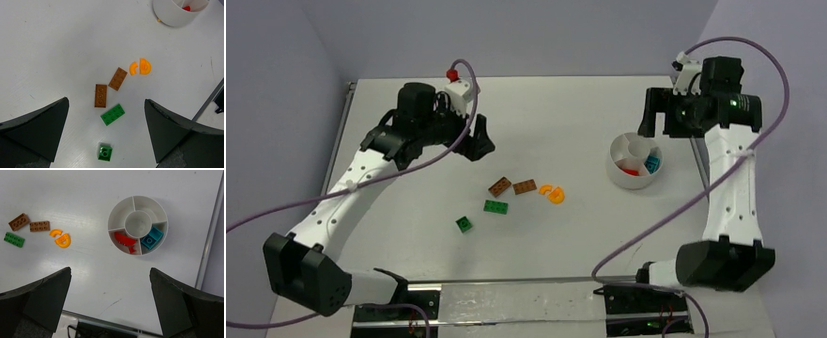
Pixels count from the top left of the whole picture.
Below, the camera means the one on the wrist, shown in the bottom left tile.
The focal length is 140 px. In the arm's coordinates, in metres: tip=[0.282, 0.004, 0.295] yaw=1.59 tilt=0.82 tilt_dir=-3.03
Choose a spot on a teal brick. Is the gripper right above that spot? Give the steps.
Teal brick: pixel (152, 238)
Where the gripper would land: (123, 254)
Offset right in the picture ~ 0.079 m
Offset up in the picture ~ 0.046 m
Picture right, in the arm's axes = (cos(yaw), sin(yaw)) = (cos(1.59), sin(1.59)) = (-0.019, 1.000)
Picture up, in the arm's axes = (-sin(yaw), cos(yaw)) = (-1.000, -0.019)
Move = offset right * picture right + offset up * picture up = 0.079 * (-0.019, 1.000) + 0.046 * (-1.000, -0.019) = (-0.048, 0.078) m
New position = tip + move = (0.282, 0.004) + (-0.048, 0.078) = (0.234, 0.082) m
Length of the move = sqrt((-0.048)**2 + 0.078**2) = 0.092 m
Lined up (within 0.02 m)? 0.092 >= 0.02, so no
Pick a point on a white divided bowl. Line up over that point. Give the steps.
White divided bowl: pixel (147, 205)
Where the gripper would land: (123, 254)
Offset right in the picture ~ 0.067 m
Offset up in the picture ~ 0.138 m
Picture right, in the arm's axes = (cos(yaw), sin(yaw)) = (cos(1.59), sin(1.59)) = (-0.019, 1.000)
Picture up, in the arm's axes = (-sin(yaw), cos(yaw)) = (-1.000, -0.019)
Move = offset right * picture right + offset up * picture up = 0.067 * (-0.019, 1.000) + 0.138 * (-1.000, -0.019) = (-0.139, 0.064) m
New position = tip + move = (0.282, 0.004) + (-0.139, 0.064) = (0.143, 0.068) m
Length of the move = sqrt((-0.139)**2 + 0.064**2) = 0.153 m
Already lined up (within 0.02 m)? 0.153 >= 0.02, so no
